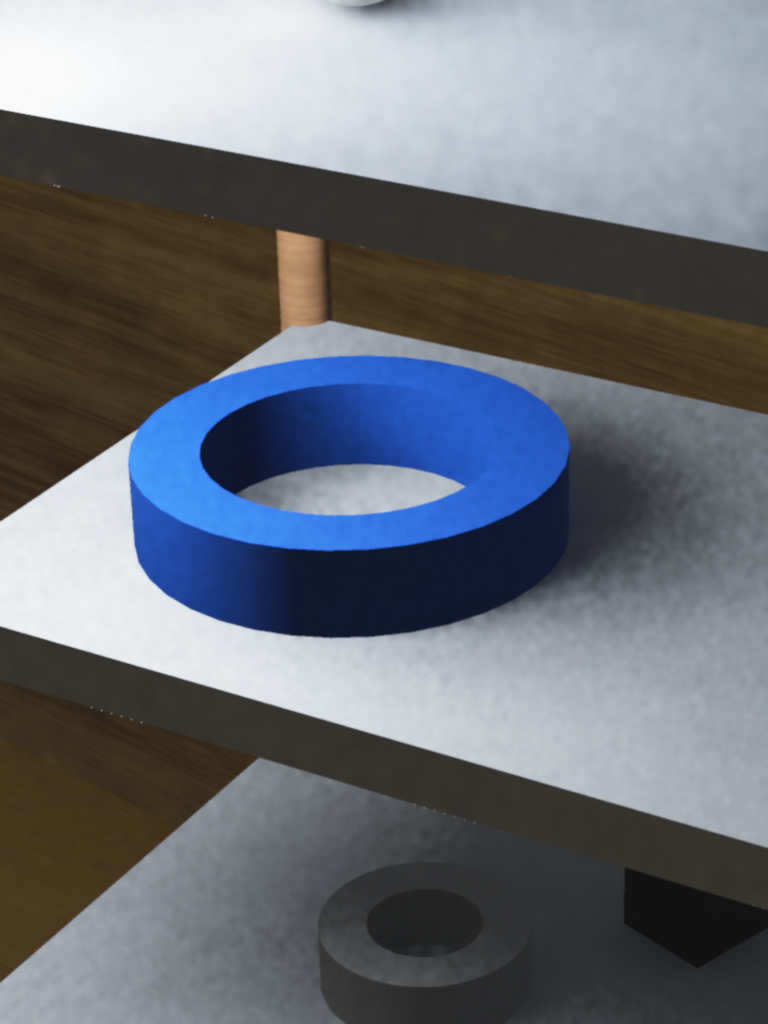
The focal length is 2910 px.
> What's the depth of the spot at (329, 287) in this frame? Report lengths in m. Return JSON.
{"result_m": 0.868}
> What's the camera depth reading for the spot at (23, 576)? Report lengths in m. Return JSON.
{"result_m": 0.734}
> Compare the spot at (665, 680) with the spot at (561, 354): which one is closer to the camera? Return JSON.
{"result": "spot at (665, 680)"}
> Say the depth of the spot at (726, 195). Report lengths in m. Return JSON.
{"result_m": 0.584}
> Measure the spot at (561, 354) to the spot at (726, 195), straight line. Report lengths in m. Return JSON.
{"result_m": 0.830}
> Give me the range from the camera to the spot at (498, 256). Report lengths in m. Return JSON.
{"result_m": 0.591}
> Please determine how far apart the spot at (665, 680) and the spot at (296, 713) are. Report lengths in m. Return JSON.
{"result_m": 0.087}
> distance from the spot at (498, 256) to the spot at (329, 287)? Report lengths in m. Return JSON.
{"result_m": 0.281}
